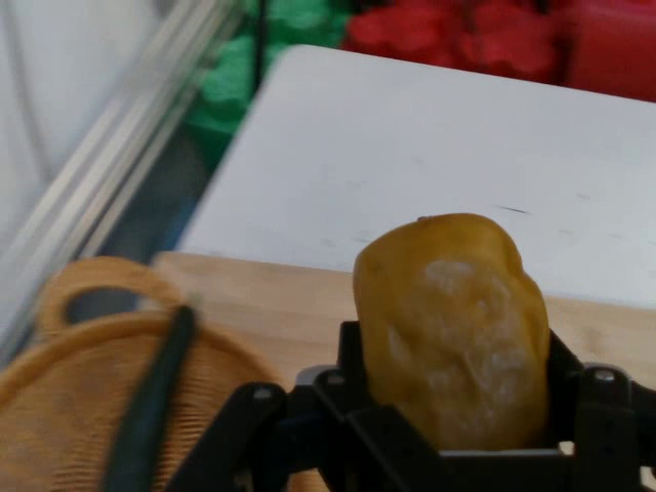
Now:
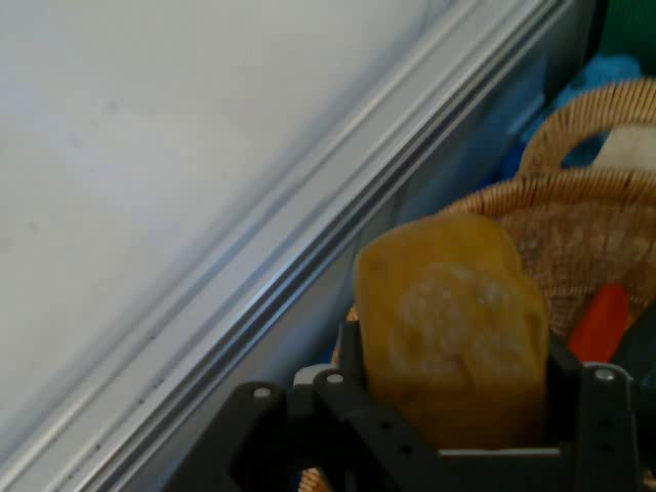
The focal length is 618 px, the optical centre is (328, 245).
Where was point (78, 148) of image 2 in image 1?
out of view
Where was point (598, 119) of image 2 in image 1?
[69, 291]
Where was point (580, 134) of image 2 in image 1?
[63, 303]
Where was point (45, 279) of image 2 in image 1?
out of view
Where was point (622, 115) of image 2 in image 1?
[82, 285]
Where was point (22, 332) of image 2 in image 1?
out of view
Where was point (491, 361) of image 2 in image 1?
moved
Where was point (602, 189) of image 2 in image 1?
[108, 331]
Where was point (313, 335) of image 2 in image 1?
out of view
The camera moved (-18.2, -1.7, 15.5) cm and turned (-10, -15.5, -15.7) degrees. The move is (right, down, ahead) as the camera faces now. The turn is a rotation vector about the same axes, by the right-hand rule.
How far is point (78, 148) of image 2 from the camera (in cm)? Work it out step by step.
In image 1: out of view, so can't triangulate
Estimated depth ≈ 39.0 cm
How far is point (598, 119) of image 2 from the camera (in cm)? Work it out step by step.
In image 1: (69, 291)
Lens distortion: small
With the camera's turn undone = (69, 291) rotated by (10, 15.5, 15.7) degrees = (258, 138)
Shift in x = 258 - 598 = -340 px
Pixels from centre = 258 - 328 = -70 px
Depth = (focal length × move right - pixels from centre × move ahead) / shift = (618 × (-18.2) - (-70) × 15.5) / (-340) = (-11247.6 - (-1085)) / (-340) = -10162.6 / (-340) = 29.9 cm
